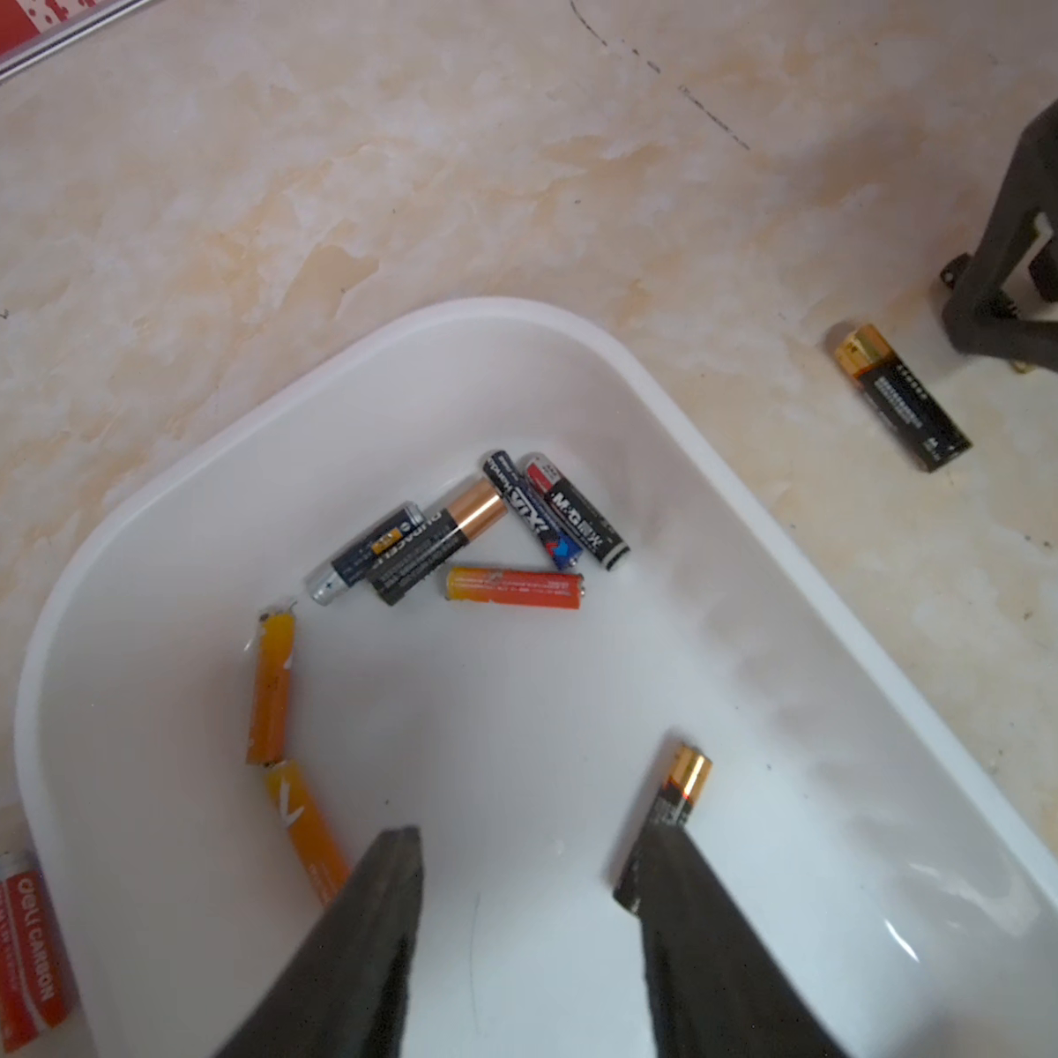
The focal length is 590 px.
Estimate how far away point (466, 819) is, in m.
0.174
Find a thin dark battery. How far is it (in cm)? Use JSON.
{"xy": [865, 354], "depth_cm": 19.5}
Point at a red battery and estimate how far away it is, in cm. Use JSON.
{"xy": [25, 953], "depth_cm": 17.0}
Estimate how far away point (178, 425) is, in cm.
22.8
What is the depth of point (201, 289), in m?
0.246
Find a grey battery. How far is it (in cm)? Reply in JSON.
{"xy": [348, 567], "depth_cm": 19.3}
